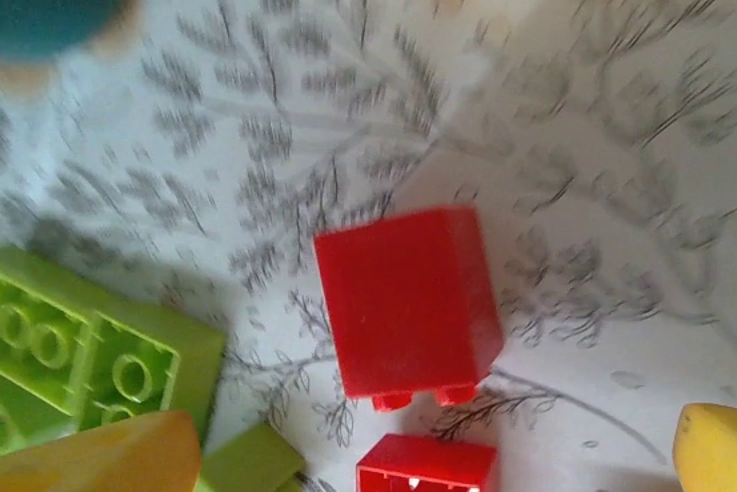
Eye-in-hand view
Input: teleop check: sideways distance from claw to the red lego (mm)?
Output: I'd say 6 mm left.
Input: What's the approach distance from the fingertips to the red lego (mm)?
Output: About 26 mm.
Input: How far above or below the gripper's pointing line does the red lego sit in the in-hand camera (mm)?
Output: Target offset 11 mm up.
